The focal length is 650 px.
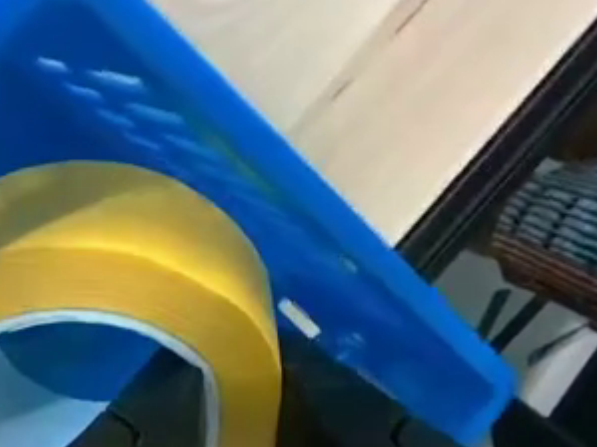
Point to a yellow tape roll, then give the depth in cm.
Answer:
[76, 310], 8.5 cm

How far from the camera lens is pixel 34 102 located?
0.115 m

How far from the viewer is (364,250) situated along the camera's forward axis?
0.107 metres

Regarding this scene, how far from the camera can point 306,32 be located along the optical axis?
0.467 ft

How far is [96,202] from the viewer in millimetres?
90

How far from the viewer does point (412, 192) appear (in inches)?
7.15

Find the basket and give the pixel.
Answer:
[26, 46]

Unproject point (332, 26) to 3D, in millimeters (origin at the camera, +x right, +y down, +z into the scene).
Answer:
(6, -42, 145)

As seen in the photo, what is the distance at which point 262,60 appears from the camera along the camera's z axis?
0.140 m

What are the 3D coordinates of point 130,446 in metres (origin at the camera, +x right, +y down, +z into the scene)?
(-0.017, 0.023, 0.063)

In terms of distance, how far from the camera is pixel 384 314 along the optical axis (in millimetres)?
117

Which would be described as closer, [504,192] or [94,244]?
[94,244]

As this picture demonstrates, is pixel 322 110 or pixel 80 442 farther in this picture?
pixel 322 110

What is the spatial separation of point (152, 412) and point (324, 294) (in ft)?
0.188

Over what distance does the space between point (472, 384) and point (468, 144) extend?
3.19 inches

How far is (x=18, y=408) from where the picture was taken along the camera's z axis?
11.2cm

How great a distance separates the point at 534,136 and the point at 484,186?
1.8 centimetres

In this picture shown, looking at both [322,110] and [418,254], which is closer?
[322,110]

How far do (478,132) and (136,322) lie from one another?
0.124 metres
